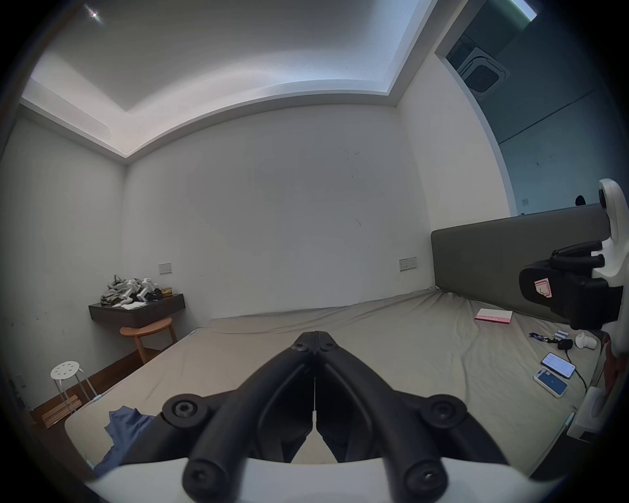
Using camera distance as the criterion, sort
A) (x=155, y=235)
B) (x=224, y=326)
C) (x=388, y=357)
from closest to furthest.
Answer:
(x=388, y=357) < (x=224, y=326) < (x=155, y=235)

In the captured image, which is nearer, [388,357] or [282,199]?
[388,357]

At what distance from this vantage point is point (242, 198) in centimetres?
142.4

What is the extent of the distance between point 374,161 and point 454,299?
1.283 meters

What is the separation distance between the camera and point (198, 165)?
1412 millimetres

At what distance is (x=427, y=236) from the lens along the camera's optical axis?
1.457 meters

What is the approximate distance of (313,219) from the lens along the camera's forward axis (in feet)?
4.719

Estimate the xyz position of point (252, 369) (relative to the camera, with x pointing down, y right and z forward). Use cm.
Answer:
(51.1, -26.8, 67.5)

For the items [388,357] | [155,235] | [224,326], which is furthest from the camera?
[155,235]

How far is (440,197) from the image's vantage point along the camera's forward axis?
125.2cm

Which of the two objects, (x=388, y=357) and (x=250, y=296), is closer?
(x=388, y=357)

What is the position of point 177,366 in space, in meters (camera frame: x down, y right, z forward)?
(0.567, -0.682, 0.641)

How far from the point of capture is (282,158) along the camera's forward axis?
4.703ft

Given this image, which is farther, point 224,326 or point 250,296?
point 250,296

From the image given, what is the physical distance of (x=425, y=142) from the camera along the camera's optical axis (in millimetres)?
1242

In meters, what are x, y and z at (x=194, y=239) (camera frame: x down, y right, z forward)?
(-0.111, -1.058, 1.413)

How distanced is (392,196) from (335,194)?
0.496 meters

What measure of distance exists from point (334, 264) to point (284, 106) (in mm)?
1550

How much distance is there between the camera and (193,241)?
1413 mm

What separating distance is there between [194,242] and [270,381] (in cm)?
170.5

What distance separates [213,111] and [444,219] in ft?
7.516

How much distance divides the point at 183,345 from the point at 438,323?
1.502m

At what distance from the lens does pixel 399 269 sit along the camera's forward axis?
1.452 meters
